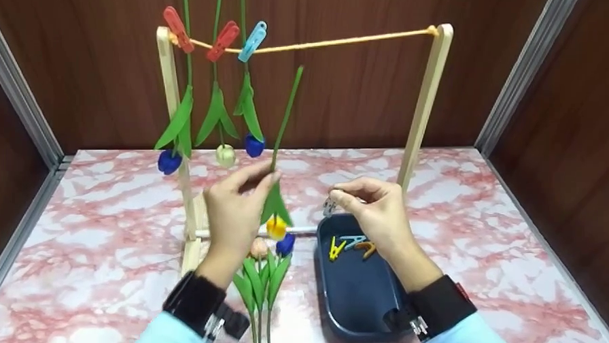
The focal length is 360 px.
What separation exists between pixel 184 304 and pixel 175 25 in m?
0.328

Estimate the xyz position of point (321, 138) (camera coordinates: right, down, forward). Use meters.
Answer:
(0.048, -0.092, 1.008)

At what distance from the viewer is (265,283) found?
68.5cm

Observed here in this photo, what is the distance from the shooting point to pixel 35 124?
825 millimetres

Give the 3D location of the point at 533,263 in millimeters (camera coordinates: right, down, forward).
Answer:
(477, 191, 783)

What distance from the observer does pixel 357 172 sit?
0.948 m

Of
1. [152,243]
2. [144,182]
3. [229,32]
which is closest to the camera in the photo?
[229,32]

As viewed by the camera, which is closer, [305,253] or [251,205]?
[251,205]

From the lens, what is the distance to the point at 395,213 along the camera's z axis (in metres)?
0.494

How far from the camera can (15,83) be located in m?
0.751

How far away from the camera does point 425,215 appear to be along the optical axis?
85.6 centimetres

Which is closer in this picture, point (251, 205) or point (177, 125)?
point (251, 205)

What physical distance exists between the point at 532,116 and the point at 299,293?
717 mm

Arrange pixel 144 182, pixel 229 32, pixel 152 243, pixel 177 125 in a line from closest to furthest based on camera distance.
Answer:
1. pixel 229 32
2. pixel 177 125
3. pixel 152 243
4. pixel 144 182

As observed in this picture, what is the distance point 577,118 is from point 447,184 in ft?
0.976

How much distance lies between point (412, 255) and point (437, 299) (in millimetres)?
57

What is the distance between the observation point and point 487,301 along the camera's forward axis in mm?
713

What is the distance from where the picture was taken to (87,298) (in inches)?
25.52

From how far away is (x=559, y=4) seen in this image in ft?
2.594

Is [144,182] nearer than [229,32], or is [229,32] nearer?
[229,32]

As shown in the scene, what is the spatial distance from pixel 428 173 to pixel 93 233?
2.654 ft

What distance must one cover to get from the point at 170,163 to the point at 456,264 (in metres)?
0.602

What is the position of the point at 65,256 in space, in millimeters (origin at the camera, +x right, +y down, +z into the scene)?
(-481, 171, 703)
